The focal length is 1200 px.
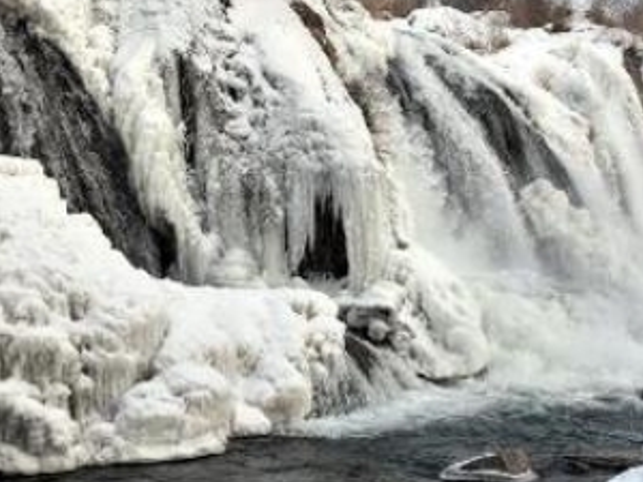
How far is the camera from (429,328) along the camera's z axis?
1331 centimetres

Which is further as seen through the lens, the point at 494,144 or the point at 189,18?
the point at 494,144

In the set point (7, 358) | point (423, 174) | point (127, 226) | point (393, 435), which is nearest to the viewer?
point (7, 358)

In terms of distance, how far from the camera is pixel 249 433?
9.62 metres

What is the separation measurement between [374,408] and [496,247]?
597 centimetres

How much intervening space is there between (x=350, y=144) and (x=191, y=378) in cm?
515

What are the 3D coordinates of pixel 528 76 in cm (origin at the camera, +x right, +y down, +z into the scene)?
(373, -300, 2216)

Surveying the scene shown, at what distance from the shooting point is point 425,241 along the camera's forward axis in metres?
16.2

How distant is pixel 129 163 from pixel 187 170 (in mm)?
760

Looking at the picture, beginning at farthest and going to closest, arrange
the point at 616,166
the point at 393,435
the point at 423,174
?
the point at 616,166 > the point at 423,174 > the point at 393,435

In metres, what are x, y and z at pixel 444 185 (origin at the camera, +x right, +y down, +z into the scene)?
(1.69, -0.77, 16.79)

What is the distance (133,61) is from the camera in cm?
1315

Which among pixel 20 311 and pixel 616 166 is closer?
pixel 20 311

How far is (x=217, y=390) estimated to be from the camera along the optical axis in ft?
30.1

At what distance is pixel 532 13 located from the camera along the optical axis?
3094 cm

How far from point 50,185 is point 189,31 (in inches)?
189

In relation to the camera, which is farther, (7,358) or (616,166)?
(616,166)

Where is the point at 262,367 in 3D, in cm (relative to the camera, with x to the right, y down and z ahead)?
(-50, 106, 1007)

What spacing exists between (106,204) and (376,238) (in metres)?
3.12

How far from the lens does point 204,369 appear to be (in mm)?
9238

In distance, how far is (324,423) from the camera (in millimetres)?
10299

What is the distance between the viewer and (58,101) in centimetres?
1227

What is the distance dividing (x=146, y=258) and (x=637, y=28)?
2505cm
